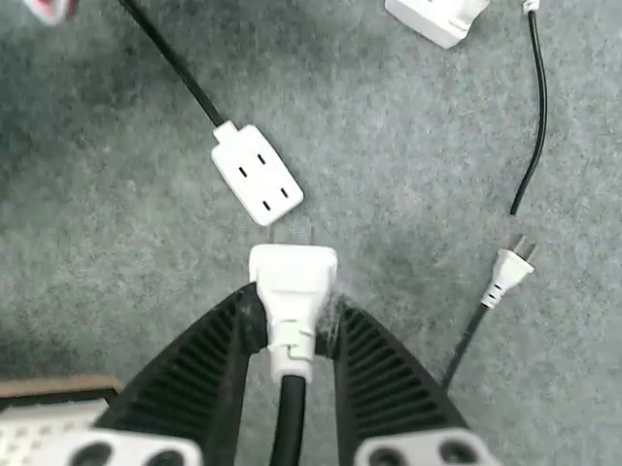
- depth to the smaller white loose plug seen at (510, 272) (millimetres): 299
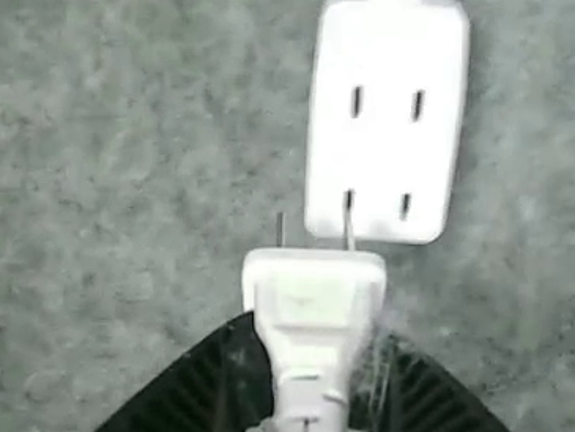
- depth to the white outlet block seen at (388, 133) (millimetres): 155
